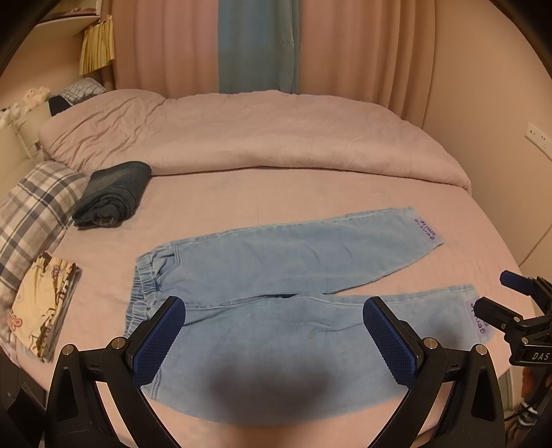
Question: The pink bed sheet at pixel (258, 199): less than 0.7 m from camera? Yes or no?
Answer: yes

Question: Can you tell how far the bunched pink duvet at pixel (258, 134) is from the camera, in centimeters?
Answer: approximately 57.7 cm

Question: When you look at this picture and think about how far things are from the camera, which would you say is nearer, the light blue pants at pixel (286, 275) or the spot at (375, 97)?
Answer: the light blue pants at pixel (286, 275)

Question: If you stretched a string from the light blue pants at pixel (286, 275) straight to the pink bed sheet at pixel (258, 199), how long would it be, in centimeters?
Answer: approximately 21.4 cm

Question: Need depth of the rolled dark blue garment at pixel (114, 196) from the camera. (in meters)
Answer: approximately 0.382 m

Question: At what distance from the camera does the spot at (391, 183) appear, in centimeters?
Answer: approximately 56.7 cm

